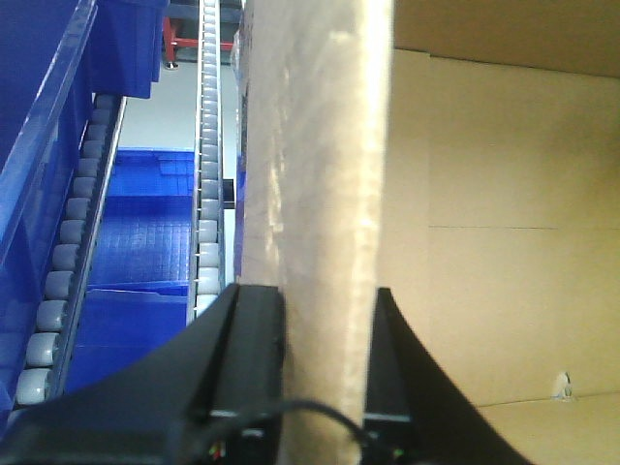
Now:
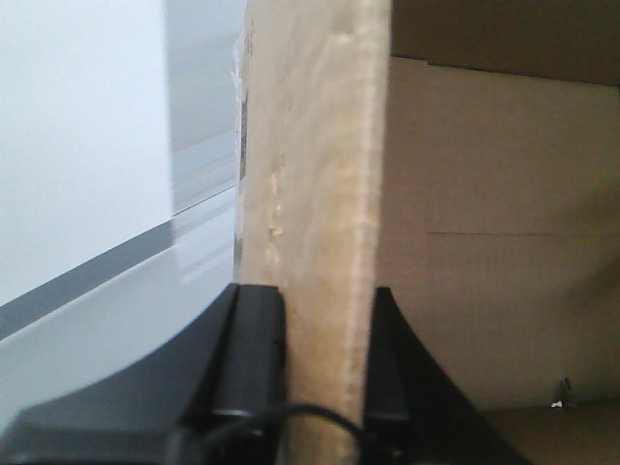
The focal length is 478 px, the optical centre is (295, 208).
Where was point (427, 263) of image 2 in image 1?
[425, 261]
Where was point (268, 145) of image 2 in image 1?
[266, 140]
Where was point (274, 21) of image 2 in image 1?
[272, 18]
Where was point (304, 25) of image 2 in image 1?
[300, 21]
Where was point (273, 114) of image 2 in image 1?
[270, 109]
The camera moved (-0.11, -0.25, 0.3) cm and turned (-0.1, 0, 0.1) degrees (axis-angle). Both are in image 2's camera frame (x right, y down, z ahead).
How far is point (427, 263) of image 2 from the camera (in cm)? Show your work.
In image 1: (425, 261)
Lens distortion: small
Corrected for the turn = (425, 261) rotated by (0.1, 0, -0.1) degrees = (425, 260)
Disparity in y = 260 - 263 = -3 px, too small to triangulate
Estimated depth: about 35.0 cm
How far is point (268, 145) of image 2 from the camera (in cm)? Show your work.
In image 1: (266, 140)
Lens distortion: small
Corrected for the turn = (266, 140) rotated by (0.1, 0, -0.1) degrees = (266, 139)
Disparity in y = 139 - 145 = -6 px, too small to triangulate
Estimated depth: about 14.6 cm
